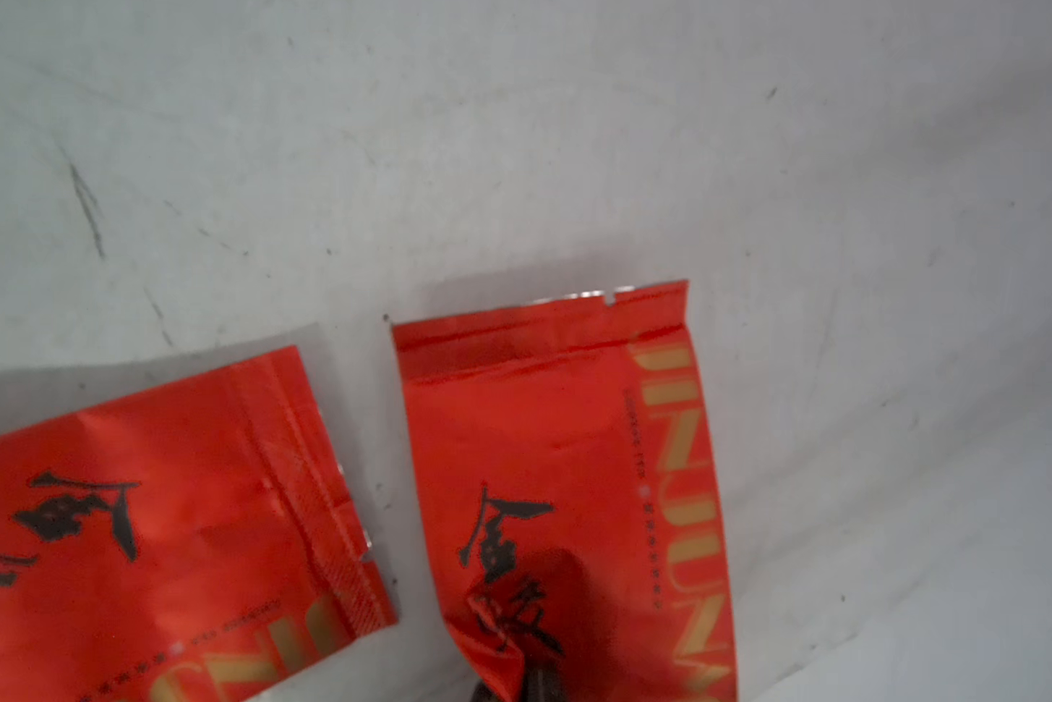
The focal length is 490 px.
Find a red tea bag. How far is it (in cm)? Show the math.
Position in the image: (554, 395)
Opposite edges: (441, 605), (725, 562)
Apparent size = sqrt((725 - 441)^2 + (605 - 562)^2) = 287 px
Physical size: about 5.6 cm
Depth = focal length * physical size / apparent size = 490 * 5.6 / 287 = 9.6 cm
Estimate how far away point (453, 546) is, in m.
0.092
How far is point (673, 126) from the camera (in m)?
0.103
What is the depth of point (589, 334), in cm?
9.1
